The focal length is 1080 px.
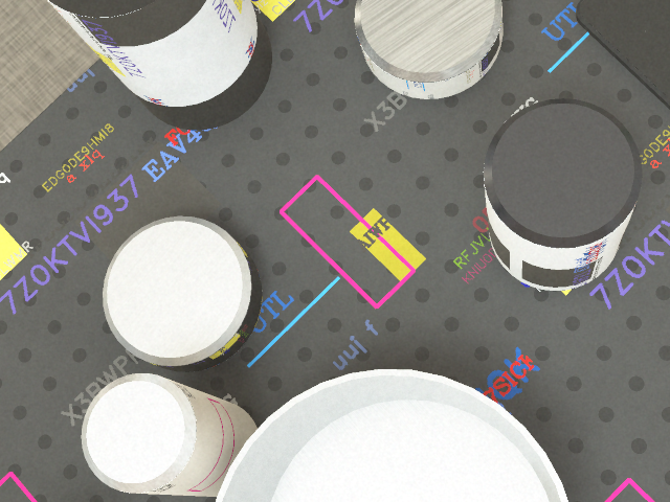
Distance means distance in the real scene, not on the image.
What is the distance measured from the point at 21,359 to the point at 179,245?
4.87 inches

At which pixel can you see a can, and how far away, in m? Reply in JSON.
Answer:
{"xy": [560, 192], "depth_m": 0.500}

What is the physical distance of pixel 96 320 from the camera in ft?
2.098

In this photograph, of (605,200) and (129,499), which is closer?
(605,200)

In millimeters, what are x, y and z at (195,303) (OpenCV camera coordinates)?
(-76, 29, 595)

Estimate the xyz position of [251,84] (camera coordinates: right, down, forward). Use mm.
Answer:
(-49, -98, 637)

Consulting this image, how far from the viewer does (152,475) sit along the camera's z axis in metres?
0.476

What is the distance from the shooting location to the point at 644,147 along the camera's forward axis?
0.610m

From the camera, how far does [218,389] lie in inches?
24.33

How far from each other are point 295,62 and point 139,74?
0.379 feet

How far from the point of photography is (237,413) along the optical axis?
0.573 metres

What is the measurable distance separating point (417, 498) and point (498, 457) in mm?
49

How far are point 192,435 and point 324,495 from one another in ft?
0.442

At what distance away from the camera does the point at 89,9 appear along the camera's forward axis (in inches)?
19.75

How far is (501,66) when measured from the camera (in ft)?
2.085

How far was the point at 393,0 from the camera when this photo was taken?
618 mm
